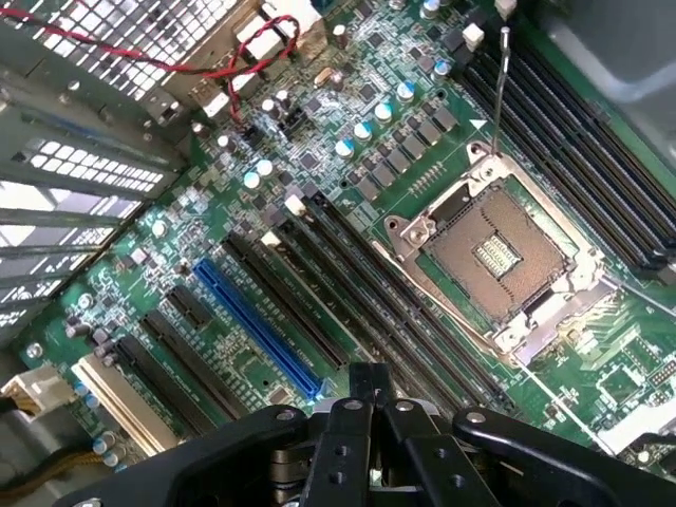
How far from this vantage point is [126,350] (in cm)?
21.6

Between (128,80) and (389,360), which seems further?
(389,360)

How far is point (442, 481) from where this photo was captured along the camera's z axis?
0.076m

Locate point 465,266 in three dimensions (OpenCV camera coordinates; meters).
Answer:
(0.065, 0.004, 0.211)

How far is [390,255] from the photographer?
0.705ft

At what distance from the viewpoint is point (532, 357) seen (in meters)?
0.197

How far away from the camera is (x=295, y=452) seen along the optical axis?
0.329ft

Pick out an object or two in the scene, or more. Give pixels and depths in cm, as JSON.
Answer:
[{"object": "empty processor socket", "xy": [490, 254], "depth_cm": 21.2}]

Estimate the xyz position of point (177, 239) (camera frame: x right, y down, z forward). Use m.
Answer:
(-0.086, -0.010, 0.224)

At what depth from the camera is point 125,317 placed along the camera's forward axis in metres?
0.227

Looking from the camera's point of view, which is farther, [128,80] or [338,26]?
[338,26]

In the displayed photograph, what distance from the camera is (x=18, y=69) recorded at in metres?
0.126

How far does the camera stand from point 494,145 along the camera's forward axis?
199 millimetres

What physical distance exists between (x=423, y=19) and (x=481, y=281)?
13.6 centimetres

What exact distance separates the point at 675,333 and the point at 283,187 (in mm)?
212

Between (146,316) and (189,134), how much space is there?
9.9 centimetres

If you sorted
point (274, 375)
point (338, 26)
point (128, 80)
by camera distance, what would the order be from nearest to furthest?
point (128, 80) < point (338, 26) < point (274, 375)

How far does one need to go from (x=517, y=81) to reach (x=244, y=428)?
0.658 ft
